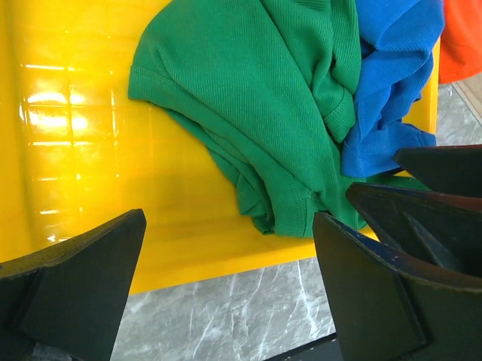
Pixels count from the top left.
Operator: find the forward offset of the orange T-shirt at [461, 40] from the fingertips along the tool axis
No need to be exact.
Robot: approximately 24 cm
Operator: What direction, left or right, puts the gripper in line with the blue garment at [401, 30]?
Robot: right
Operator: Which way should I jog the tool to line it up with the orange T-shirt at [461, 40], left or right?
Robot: right
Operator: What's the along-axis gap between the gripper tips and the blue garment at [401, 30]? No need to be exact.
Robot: approximately 13 cm
